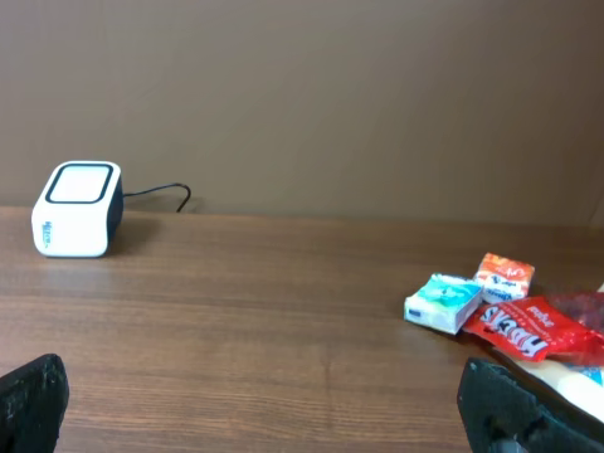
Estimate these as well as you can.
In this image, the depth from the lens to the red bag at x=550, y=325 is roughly 338 mm.
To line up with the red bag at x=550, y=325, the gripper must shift right.
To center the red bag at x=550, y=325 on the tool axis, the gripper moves 239 mm to the right and 145 mm down.
